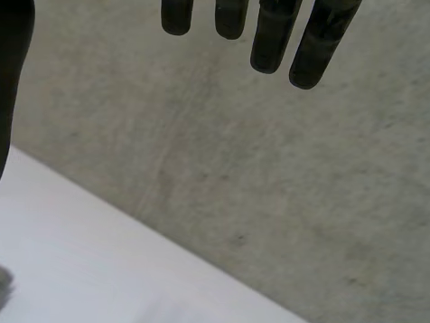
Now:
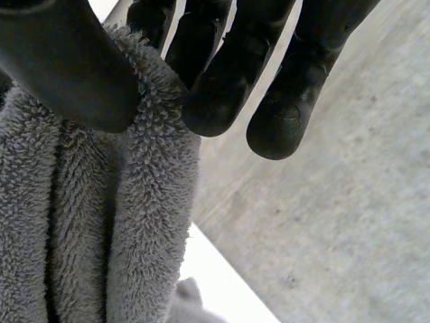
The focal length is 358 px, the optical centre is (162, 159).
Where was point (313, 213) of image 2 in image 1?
[237, 167]
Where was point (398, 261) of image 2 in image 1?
[326, 184]
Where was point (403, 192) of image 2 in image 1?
[310, 117]
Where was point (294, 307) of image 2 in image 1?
[250, 262]
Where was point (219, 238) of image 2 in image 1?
[159, 222]
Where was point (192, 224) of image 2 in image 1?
[129, 218]
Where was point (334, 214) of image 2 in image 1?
[257, 160]
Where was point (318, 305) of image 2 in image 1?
[270, 252]
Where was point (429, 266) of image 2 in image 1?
[353, 179]
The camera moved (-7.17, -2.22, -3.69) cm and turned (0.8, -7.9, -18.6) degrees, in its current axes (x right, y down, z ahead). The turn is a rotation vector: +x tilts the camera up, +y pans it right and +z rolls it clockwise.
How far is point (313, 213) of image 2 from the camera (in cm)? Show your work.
Same point in image 1: (237, 167)
Lens distortion: small
With the camera's turn undone = (237, 167) rotated by (-0.8, 7.9, 18.6) degrees = (282, 205)
Disparity in x = 282 - 313 = -31 px
Pixels from centre = 282 - 162 = 120 px
Depth = (focal length * move right - pixels from centre * move ahead) / disparity = (358 * (-7.17) - 120 * (-3.69)) / (-31) = (-2566.86 - (-442.8)) / (-31) = -2124.06 / (-31) = 68.5 cm
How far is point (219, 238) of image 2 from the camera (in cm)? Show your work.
Same point in image 1: (159, 222)
Lens distortion: small
With the camera's turn undone = (159, 222) rotated by (-0.8, 7.9, 18.6) degrees = (187, 231)
Disparity in x = 187 - 219 = -32 px
Pixels from centre = 187 - 162 = 25 px
Depth = (focal length * move right - pixels from centre * move ahead) / disparity = (358 * (-7.17) - 25 * (-3.69)) / (-32) = (-2566.86 - (-92.25)) / (-32) = -2474.61 / (-32) = 77.3 cm
